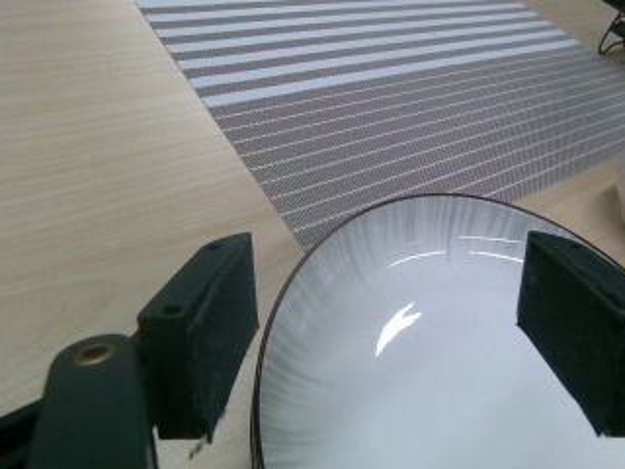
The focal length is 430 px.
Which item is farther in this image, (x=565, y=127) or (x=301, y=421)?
(x=565, y=127)

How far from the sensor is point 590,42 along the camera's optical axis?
0.482 m

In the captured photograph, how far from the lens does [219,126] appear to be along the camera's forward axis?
27.7 centimetres

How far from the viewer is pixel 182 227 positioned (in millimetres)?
224

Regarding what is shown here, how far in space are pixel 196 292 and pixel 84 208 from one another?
0.578ft

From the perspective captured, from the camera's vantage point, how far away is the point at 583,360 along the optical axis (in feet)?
0.246

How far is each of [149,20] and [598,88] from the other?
1.393ft

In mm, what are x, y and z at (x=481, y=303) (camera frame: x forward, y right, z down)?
(202, 83, 34)

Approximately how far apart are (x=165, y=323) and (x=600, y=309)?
73mm

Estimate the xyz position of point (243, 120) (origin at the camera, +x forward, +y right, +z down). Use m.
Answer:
(0.285, -0.045, -0.076)

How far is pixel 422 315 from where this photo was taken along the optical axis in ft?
0.647

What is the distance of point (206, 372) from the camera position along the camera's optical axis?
75mm

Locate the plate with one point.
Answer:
[422, 389]

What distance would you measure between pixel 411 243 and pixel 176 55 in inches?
9.18

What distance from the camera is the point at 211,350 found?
7.7 cm

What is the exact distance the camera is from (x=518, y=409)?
0.587 ft

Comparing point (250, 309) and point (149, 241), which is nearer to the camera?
point (250, 309)

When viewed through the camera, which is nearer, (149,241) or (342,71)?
(149,241)
